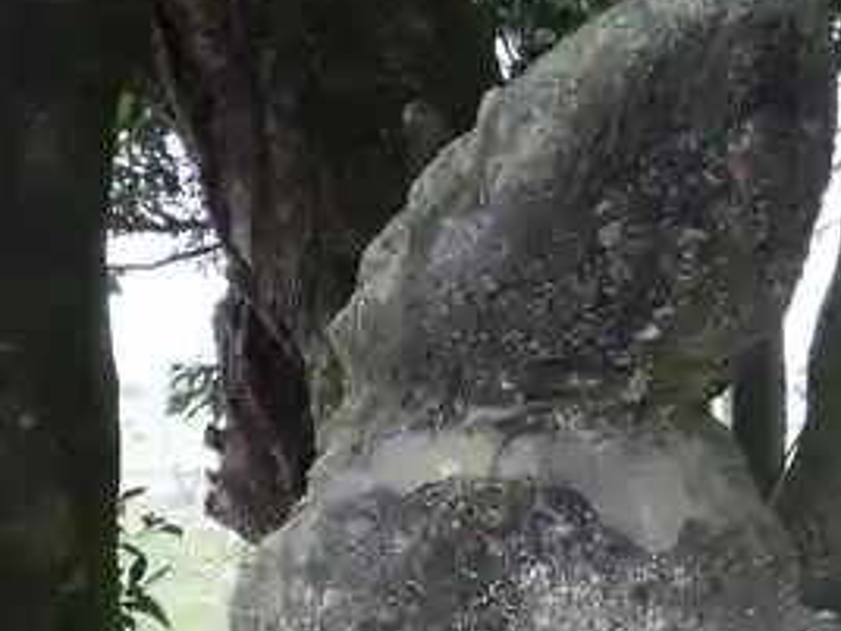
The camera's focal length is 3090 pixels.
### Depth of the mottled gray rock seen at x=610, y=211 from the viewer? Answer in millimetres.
The camera is 1643 mm from the mottled gray rock seen at x=610, y=211.

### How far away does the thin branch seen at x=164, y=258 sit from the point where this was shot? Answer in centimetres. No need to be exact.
Looks like 321 cm.

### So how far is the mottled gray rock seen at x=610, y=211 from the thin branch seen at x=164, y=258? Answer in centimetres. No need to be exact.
That's roughly 165 cm.

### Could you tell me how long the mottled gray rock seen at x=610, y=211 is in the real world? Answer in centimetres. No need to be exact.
It measures roughly 34 cm.

